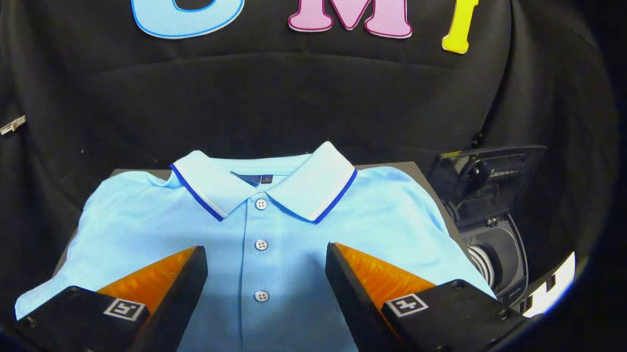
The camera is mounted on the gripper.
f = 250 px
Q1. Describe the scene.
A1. A light blue polo shirt with a white collar is laid out below the camera, with two dark and orange gripper fingers reaching over it. Behind it hangs black fabric with colorful letters along the top. Some dark equipment with a cable sits on the right.

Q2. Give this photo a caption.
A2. A light blue polo shirt lies in front of a black cloth backdrop with colorful letters.

Q3. How far does the light blue polo shirt located at (261, 222) lie from the point of view of this shot?
A3. The light blue polo shirt located at (261, 222) sits about 0.194 m away.

Q4. Find the depth of the white collar located at (318, 186).
A4. Its depth is about 0.219 m.

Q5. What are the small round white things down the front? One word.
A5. Buttons

